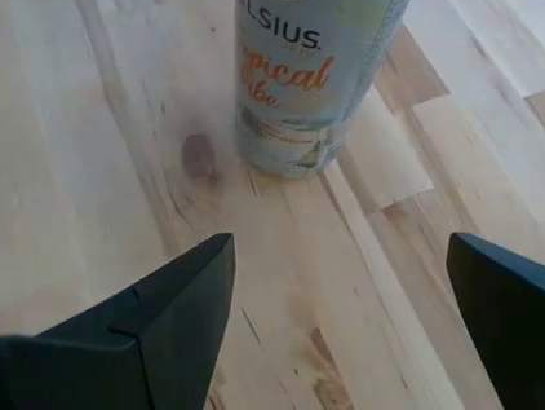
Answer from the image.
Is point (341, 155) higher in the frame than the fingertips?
yes
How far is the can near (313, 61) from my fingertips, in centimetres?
approx. 6.3 cm
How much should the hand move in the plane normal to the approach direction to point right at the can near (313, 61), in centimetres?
0.8 cm left, then 4.3 cm up
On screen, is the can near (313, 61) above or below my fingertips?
above
